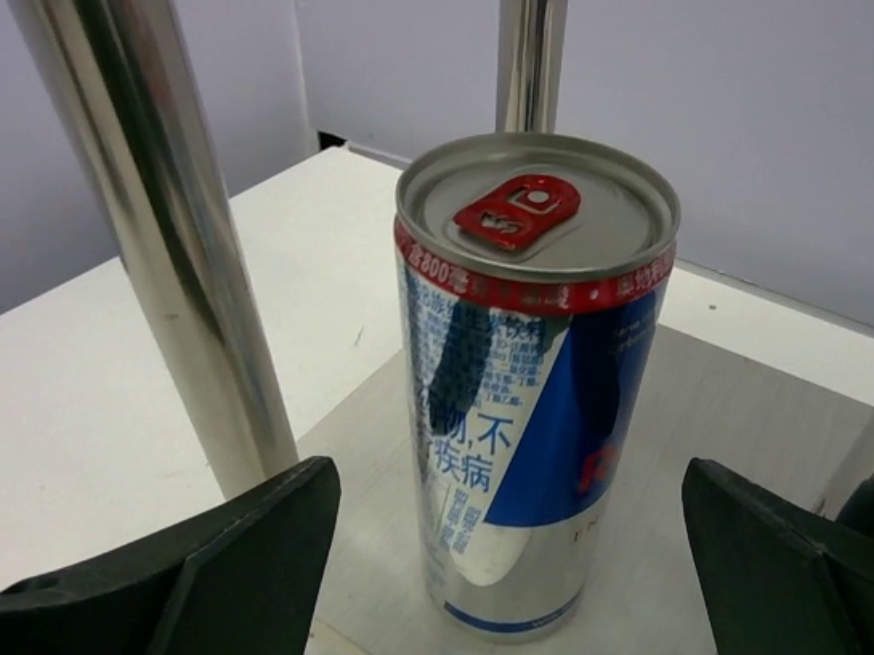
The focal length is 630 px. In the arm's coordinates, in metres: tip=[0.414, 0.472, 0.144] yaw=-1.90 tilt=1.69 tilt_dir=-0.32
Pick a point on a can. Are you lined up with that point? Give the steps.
Can: pixel (536, 236)
Going straight down, the gripper lands at: (507, 471)
Offset right in the image ≈ 0.002 m
Offset up in the image ≈ -0.007 m, ignoring height (the point only appears above the landing spot because of the viewpoint)
Image right, in the arm's axes = (cos(yaw), sin(yaw)) = (cos(-1.90), sin(-1.90)) = (-0.323, -0.946)
Image up, in the arm's axes = (-sin(yaw), cos(yaw)) = (0.946, -0.323)
Move = offset right × image right + offset up × image up = 0.002 × (-0.323, -0.946) + (-0.007) × (0.946, -0.323) = (-0.007, 0.000) m
New position = tip + move = (0.414, 0.472) + (-0.007, 0.000) = (0.407, 0.472) m
Length of the move = √((-0.007)² + 0.000²) = 0.007 m
Lined up (within 0.02 m)? 0.007 < 0.02, so yes
